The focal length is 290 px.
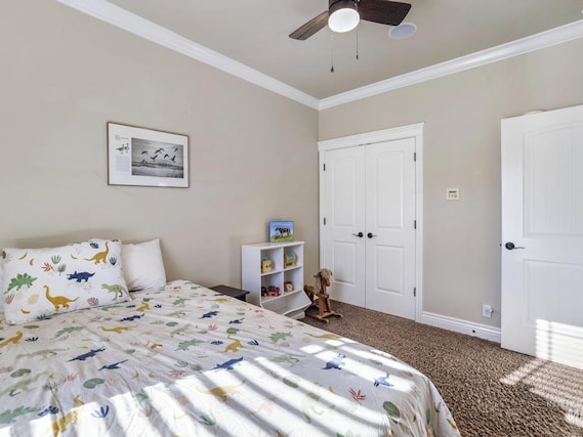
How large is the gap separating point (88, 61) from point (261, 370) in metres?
2.33

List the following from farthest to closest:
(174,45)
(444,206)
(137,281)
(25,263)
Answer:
(444,206)
(174,45)
(137,281)
(25,263)

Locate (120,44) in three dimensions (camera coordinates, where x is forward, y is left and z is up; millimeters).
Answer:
(2204, 1282, 1305)

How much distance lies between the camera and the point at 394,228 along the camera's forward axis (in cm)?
334

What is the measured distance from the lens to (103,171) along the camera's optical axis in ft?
7.00

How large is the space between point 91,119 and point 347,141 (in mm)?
2681

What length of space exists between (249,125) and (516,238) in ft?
8.87

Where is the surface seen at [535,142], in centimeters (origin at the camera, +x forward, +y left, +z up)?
(237, -198, 62)

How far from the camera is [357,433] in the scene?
2.44ft

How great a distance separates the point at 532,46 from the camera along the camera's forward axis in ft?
8.15

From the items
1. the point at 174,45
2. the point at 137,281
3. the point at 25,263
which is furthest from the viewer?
the point at 174,45

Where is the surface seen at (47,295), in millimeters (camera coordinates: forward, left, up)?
(1553, 1285, -405)

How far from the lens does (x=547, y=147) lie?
232 centimetres

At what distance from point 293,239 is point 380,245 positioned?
104 cm

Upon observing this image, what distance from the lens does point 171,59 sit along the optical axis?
2.49 m

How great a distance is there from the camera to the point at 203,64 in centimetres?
272

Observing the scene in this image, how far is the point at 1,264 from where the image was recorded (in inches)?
62.7

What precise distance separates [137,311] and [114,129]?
1353 mm

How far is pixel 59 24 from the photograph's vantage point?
1944 mm

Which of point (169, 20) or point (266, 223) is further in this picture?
point (266, 223)

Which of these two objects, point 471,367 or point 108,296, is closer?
point 108,296

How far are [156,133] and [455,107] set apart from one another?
2821 mm

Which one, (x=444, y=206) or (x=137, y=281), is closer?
(x=137, y=281)
